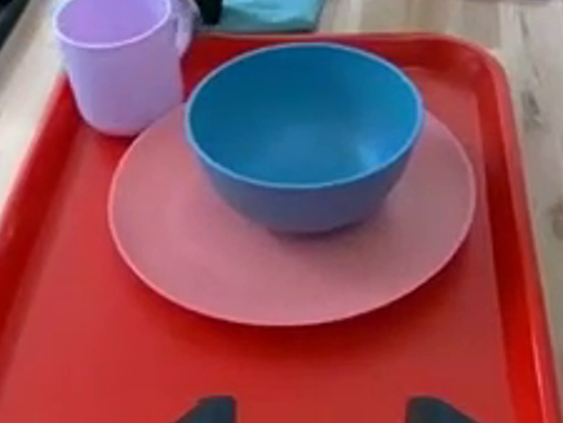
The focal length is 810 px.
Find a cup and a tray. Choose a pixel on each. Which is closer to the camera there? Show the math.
Cup: at (121, 26), depth ≈ 61.1 cm
Tray: at (83, 364), depth ≈ 49.3 cm
Comparison: 49.3 < 61.1
Closer to the camera: tray
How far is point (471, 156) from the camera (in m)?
0.588
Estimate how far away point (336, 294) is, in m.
0.501
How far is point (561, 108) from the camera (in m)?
0.617
